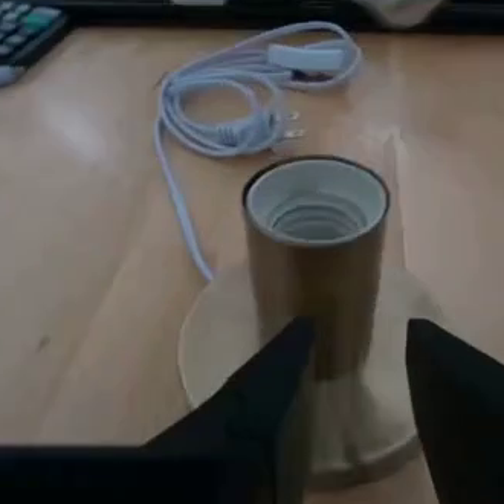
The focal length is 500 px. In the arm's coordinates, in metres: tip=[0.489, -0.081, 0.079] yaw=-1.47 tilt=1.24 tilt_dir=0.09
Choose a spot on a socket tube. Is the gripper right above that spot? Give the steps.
Socket tube: at (315, 264)
Spot straight below the gripper: (344, 467)
Offset right in the image ≈ -0.009 m
Offset up in the image ≈ 0.014 m
Image right, in the arm's axes = (cos(yaw), sin(yaw)) = (cos(-1.47), sin(-1.47)) = (0.101, -0.995)
Image up, in the arm's axes = (-sin(yaw), cos(yaw)) = (0.995, 0.101)
Move = offset right × image right + offset up × image up = -0.009 × (0.101, -0.995) + 0.014 × (0.995, 0.101) = (0.013, 0.010) m
Target = tip + move = (0.489, -0.081) + (0.013, 0.010) = (0.502, -0.071) m
Length of the move = √(0.013² + 0.010²) = 0.016 m
Lined up (within 0.02 m)? 0.016 < 0.02, so yes
